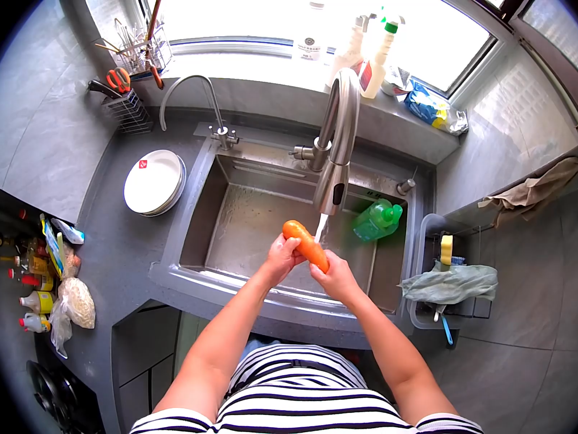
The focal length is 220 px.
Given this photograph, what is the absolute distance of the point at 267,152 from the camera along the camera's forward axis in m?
0.671

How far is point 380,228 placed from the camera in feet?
2.147

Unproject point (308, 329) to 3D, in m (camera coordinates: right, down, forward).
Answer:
(0.050, 0.296, 0.532)

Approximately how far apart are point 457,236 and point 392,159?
330 millimetres

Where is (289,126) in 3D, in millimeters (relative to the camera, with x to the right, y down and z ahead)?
(-2, -286, 666)

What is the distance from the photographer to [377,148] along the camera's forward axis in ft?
2.157

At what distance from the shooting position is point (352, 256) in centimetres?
105.9

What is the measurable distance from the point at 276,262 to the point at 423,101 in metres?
0.584

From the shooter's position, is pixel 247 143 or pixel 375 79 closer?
pixel 375 79

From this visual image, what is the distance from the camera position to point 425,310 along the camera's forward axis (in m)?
0.508

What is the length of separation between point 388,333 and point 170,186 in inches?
24.73

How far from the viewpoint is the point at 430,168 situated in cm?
65.3

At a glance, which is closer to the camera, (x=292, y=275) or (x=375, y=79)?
(x=375, y=79)

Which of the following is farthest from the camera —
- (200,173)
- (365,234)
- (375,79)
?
(365,234)

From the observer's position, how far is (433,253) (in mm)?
554

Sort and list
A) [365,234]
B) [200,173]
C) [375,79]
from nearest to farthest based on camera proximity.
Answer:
[375,79] < [200,173] < [365,234]

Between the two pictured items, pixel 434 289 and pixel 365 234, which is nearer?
pixel 434 289

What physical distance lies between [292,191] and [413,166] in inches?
18.14

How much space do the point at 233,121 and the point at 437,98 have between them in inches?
26.16

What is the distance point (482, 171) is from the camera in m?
0.405

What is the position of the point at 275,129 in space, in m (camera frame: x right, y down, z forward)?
(-0.045, -0.280, 0.678)

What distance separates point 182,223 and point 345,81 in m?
0.544

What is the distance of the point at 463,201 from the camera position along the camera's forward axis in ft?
1.545
